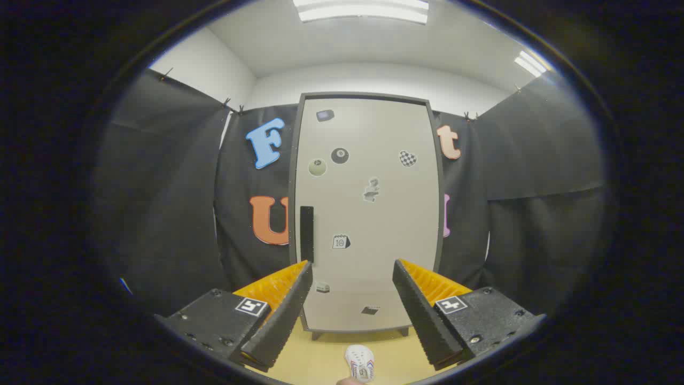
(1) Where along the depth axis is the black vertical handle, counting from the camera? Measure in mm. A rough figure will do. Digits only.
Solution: 373
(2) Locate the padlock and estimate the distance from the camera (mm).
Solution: No padlock visible.
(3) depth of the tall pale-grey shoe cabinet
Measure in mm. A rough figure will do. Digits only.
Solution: 386
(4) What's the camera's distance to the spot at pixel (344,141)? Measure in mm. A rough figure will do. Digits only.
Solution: 396
